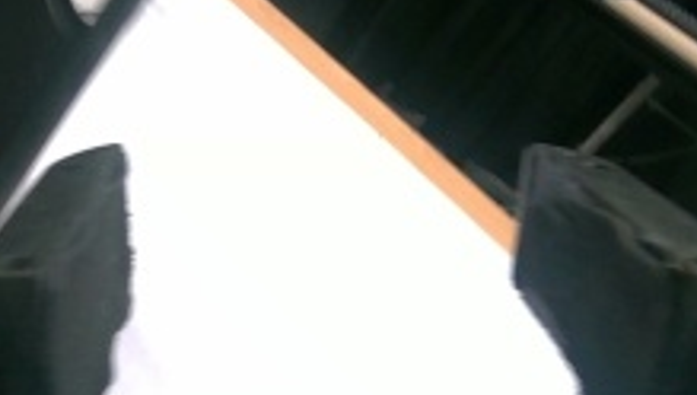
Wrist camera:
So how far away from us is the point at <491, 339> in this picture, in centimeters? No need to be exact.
41 centimeters

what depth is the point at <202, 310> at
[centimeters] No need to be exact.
30 centimeters

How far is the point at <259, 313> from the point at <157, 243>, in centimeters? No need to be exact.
6 centimeters

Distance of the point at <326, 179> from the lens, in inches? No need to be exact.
17 inches

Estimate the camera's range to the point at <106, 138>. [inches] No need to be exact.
14 inches

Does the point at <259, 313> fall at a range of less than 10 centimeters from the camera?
No

